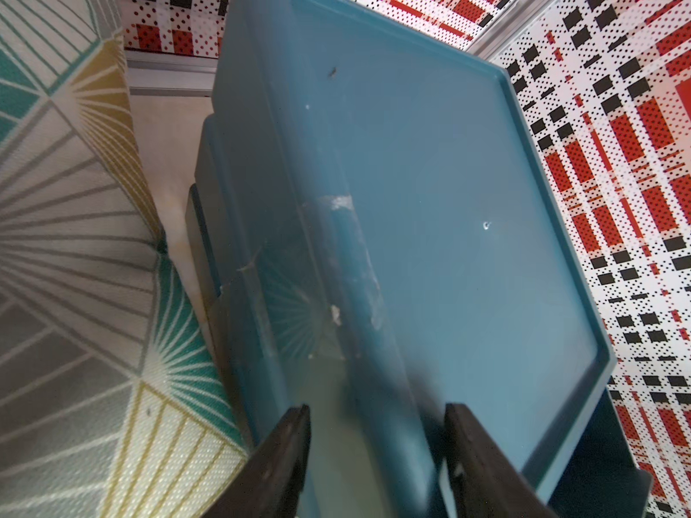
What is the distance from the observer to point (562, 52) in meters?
0.446

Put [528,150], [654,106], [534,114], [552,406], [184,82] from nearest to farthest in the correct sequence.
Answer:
[552,406], [528,150], [184,82], [654,106], [534,114]

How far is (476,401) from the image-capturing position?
0.334 feet

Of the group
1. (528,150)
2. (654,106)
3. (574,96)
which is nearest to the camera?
(528,150)

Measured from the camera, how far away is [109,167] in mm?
157

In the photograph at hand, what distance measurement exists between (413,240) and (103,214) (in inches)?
5.59

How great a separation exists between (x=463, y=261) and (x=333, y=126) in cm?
7.3

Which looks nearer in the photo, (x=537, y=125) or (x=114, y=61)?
(x=114, y=61)

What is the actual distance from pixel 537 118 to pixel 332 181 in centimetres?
58.5

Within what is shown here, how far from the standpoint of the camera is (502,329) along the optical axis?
0.405 ft

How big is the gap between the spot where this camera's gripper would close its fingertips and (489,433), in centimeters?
4.4

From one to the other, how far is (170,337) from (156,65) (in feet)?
1.000

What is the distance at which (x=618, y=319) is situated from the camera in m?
0.488

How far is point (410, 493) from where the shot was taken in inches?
2.93

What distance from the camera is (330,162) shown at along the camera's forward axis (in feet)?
0.304

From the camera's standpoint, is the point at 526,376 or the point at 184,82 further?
the point at 184,82

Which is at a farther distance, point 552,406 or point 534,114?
point 534,114

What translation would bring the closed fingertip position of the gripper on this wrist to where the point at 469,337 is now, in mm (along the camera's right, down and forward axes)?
(39, -21, 15)

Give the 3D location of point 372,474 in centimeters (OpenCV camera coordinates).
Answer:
(0.8, 5.5, 8.0)

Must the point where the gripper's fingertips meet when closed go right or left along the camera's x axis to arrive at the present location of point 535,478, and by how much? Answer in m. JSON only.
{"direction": "right", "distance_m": 0.062}

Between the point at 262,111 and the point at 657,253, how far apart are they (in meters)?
0.623

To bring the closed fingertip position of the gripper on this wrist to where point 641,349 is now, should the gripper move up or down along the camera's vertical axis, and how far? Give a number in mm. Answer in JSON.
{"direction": "down", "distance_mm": 103}

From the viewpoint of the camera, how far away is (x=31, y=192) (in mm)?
126

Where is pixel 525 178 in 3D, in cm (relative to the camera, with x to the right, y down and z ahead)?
(11.6, -4.9, 17.5)

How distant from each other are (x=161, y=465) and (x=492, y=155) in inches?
8.43

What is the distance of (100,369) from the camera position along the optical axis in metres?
0.126

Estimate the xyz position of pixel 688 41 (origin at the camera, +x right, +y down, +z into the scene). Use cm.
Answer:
(45.8, -27.3, 33.9)
